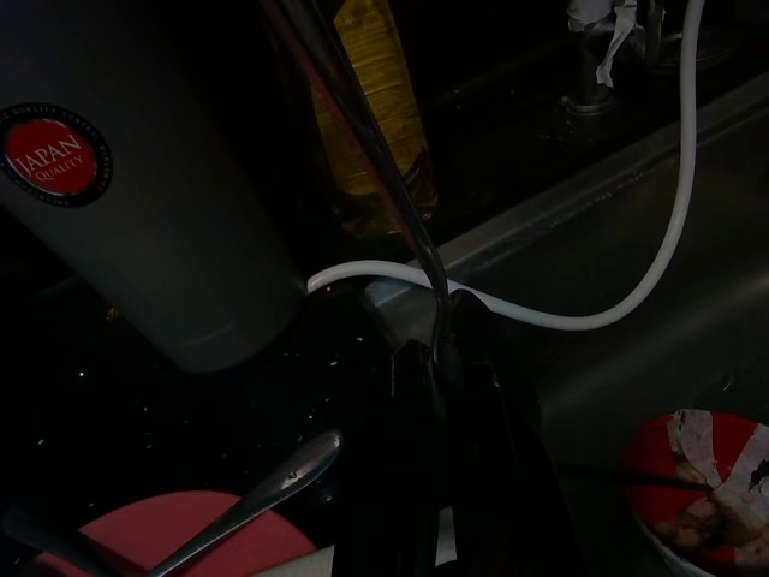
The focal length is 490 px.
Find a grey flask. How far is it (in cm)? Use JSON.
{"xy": [143, 180], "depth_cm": 24.0}
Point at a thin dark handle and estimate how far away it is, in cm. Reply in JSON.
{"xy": [359, 134], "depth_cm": 6.6}
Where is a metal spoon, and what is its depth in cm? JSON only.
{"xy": [258, 492], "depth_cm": 22.2}
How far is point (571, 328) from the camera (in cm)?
38.3
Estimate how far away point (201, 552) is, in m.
0.21
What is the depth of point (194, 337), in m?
0.31
